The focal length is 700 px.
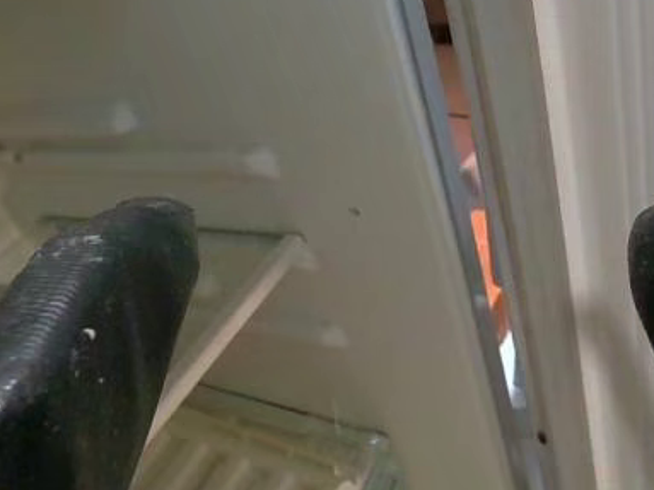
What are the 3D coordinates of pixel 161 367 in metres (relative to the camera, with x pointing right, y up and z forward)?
(-0.021, -0.015, 0.090)

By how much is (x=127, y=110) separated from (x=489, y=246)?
0.665 ft

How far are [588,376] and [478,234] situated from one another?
0.283 feet

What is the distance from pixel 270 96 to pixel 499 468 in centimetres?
28.4

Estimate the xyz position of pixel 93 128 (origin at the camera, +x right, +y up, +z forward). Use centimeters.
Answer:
(-13.3, 6.6, 39.8)

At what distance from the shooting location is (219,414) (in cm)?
52.6

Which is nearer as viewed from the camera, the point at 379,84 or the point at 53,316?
the point at 53,316

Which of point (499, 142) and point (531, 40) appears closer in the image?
point (531, 40)

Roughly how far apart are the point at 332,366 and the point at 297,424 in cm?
7.0

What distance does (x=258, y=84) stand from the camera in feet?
1.054

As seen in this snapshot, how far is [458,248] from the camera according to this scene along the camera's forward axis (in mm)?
343

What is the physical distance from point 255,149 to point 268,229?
0.180 feet

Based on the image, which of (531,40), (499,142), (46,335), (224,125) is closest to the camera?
(46,335)

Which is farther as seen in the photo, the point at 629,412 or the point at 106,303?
the point at 629,412

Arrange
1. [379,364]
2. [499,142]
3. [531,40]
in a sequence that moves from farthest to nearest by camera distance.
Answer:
[379,364] > [499,142] > [531,40]

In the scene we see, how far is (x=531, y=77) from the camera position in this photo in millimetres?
242

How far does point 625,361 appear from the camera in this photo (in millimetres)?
299

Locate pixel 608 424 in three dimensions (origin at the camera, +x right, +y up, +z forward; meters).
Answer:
(0.139, -0.089, 0.345)

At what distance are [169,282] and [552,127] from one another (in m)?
0.196

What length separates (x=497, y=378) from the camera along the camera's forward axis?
39.4 centimetres

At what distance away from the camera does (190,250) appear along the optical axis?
100 mm

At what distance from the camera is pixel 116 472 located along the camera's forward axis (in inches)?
3.01

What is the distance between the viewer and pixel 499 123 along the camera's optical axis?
27.2cm
